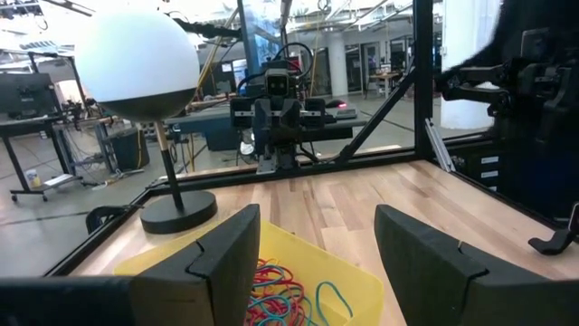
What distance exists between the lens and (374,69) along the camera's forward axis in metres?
3.557

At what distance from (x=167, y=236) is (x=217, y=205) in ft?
0.300

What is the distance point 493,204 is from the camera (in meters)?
0.401

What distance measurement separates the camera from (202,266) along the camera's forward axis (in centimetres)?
6.2

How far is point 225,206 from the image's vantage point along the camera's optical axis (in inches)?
19.23

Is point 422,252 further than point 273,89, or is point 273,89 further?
point 273,89

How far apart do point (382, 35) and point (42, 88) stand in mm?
3819

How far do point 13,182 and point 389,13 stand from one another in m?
4.642

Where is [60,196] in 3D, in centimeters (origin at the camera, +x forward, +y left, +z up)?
(280.0, 224.0, -29.0)

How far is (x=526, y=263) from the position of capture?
11.57 inches

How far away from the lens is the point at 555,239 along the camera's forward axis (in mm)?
318

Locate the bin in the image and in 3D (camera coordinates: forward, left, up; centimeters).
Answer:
[363, 278], at (26.2, -6.4, -10.1)

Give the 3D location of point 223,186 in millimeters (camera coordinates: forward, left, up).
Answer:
(568, 132, -41)

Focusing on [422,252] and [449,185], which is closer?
[422,252]

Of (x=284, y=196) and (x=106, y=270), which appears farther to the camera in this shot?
(x=284, y=196)

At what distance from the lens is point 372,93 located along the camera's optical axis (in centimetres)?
352.2

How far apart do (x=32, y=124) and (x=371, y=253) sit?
4.000 m

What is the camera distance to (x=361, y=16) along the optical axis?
332.5 cm
